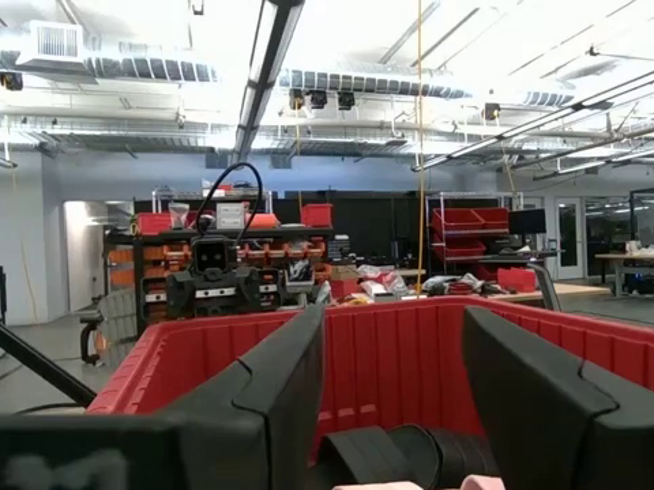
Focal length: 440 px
Query: Need depth of point (11, 82) from the camera.
Result: Around 3.95 m.
Query: Depth difference? point (206, 128) vs. point (290, 395).
Result: Around 4.64 m.
Query: In terms of distance to the camera, which is greater: point (503, 236) or point (483, 176)?
Result: Point (483, 176).
Query: Point (269, 262) closer than 5 m to the lens? True or false?
Result: True.
Query: Point (503, 236) and point (290, 395): distance?
Result: Around 4.96 m.
Query: How far are point (483, 176) and point (269, 262) from each other?
Result: Around 4.03 m.
